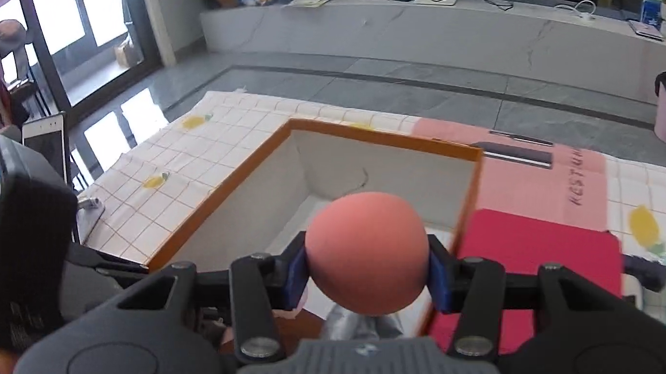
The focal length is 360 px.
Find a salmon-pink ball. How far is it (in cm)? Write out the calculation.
Pixel: (367, 251)
Edges: (308, 264), (427, 245)
Size in pixels = √((427 − 308)² + (264 − 245)²) = 121 px
Actual size ≈ 3.9 cm
Depth = focal length × actual size / size in pixels = 360 × 3.9 / 121 = 11.6 cm
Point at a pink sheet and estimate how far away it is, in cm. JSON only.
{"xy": [544, 179], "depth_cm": 42.3}
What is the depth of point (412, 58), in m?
1.72
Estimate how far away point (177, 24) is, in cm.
218.4
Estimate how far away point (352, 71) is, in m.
1.72
